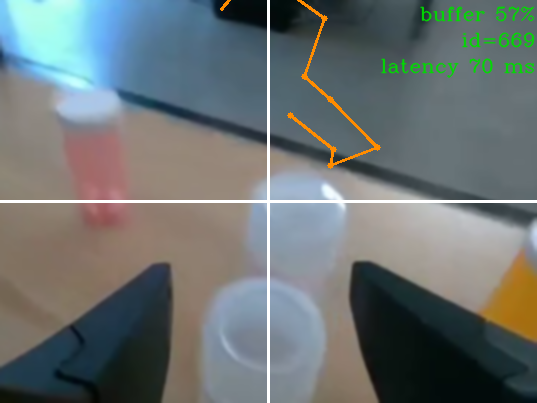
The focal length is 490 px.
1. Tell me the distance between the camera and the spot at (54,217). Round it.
22 cm
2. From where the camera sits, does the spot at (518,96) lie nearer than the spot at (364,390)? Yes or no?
no
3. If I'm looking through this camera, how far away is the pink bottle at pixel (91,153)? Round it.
19 cm
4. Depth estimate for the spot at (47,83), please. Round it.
31 cm
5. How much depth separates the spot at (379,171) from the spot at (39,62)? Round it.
35 cm
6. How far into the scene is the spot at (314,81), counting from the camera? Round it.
240 cm
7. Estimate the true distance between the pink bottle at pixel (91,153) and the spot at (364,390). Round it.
14 cm
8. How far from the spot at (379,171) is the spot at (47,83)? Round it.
171 cm
